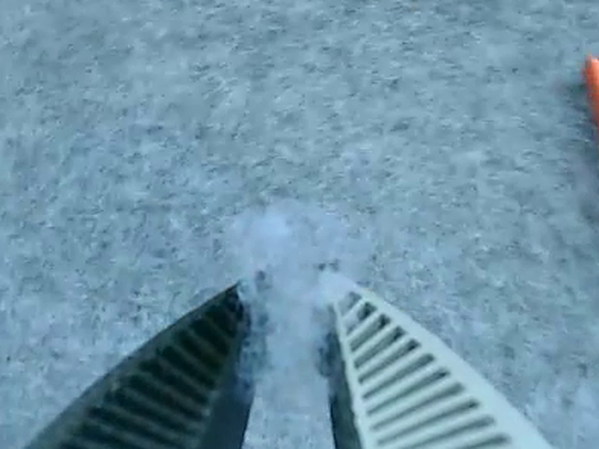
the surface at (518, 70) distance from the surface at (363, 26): 4.2 cm.
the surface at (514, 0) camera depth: 17.7 cm.
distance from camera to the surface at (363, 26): 18.3 cm.
